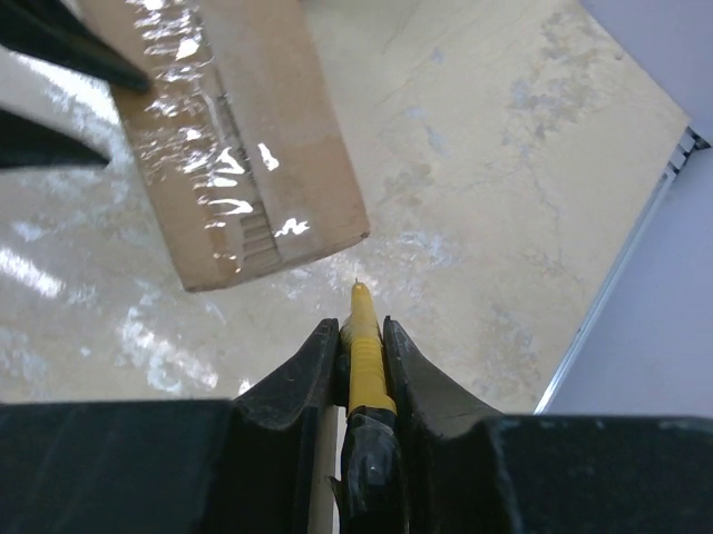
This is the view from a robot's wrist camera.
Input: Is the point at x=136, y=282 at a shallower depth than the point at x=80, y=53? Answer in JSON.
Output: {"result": false}
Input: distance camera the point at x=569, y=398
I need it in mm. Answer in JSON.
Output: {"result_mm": 558}
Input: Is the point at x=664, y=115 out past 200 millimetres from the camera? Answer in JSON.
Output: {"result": true}
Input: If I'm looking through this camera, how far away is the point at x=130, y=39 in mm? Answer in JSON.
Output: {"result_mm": 209}
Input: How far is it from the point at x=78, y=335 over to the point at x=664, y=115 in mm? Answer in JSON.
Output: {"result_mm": 737}
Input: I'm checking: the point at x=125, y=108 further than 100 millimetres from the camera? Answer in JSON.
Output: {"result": true}
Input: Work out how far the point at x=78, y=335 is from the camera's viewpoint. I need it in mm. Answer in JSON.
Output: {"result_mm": 399}
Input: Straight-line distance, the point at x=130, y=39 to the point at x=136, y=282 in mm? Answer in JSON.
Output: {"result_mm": 256}
